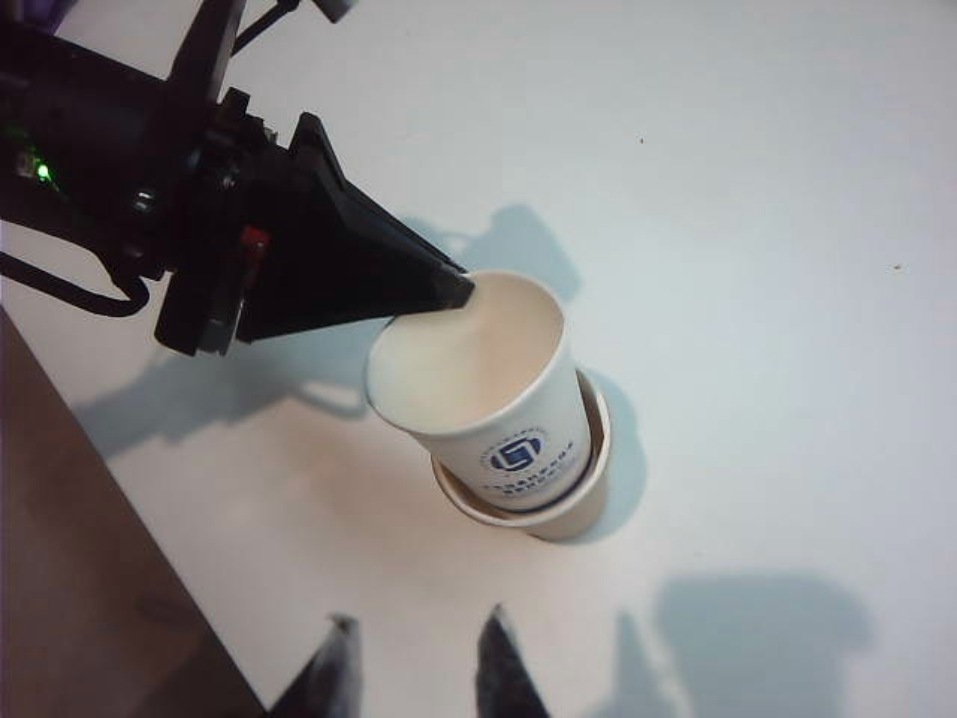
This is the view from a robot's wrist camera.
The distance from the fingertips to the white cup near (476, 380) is 0.165m.
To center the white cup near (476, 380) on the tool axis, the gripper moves 0.002m to the right and 0.061m down.
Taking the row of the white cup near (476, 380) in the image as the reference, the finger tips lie below it.
